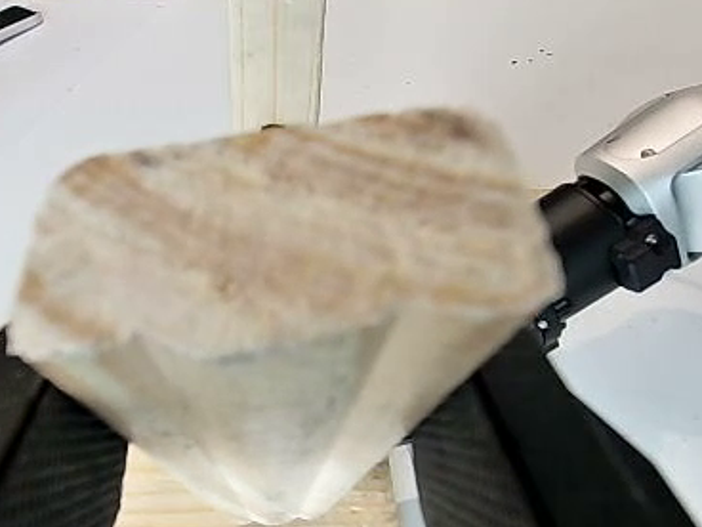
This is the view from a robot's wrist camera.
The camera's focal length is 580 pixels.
In three-dimensional space, how far apart are pixel (x=559, y=42) and pixel (x=445, y=377) (cm)? No need to be exact. -> 49 cm
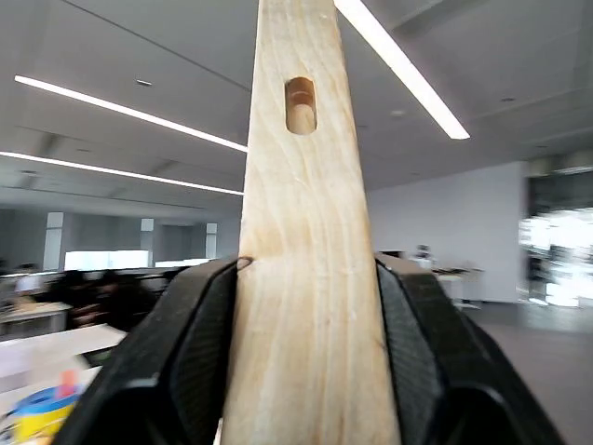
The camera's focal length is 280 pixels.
In three-dimensional space, how far apart are pixel (x=349, y=365) and pixel (x=267, y=331) (cm)? No need to be exact. -> 2 cm
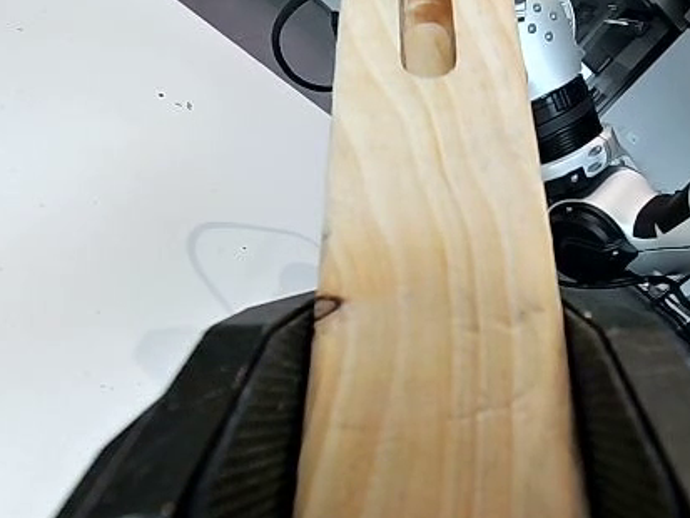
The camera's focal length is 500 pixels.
In three-dimensional space, how far apart are pixel (x=448, y=156) and pixel (x=520, y=238) (cm)? No need to be exact. -> 2 cm
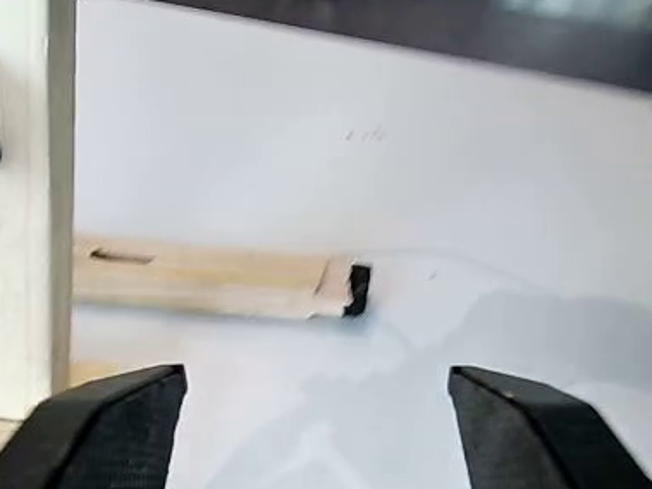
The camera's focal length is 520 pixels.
In three-dimensional space, how far apart are pixel (x=64, y=405) and pixel (x=398, y=253) (cm)? No need to be exact. -> 28 cm
